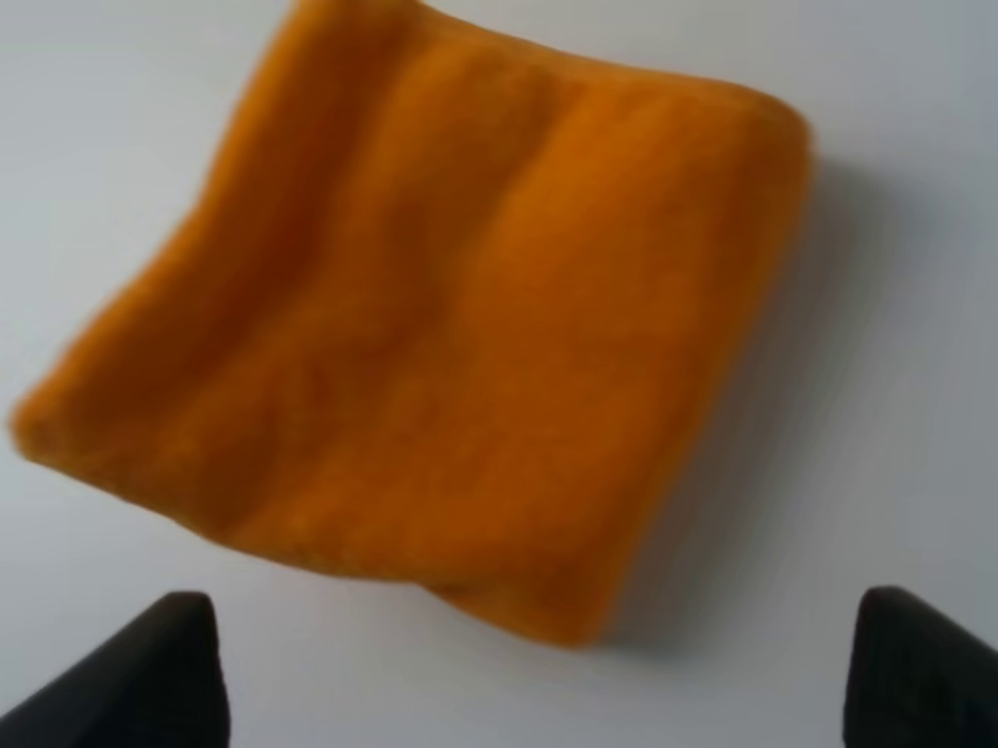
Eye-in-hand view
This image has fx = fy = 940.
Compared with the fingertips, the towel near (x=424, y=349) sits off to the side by 25 millimetres left.
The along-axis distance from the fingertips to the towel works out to 160 millimetres.
